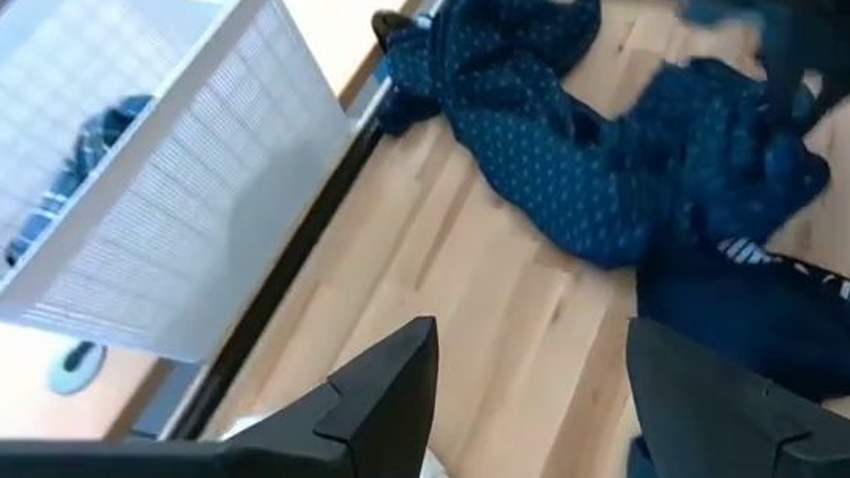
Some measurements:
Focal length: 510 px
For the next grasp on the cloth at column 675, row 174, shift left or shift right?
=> Right.
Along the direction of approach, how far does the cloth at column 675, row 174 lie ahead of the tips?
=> 35.9 cm.
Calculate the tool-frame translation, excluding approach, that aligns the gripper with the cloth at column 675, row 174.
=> 15.3 cm to the right, 3.2 cm down.
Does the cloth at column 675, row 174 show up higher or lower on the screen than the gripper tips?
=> Higher.
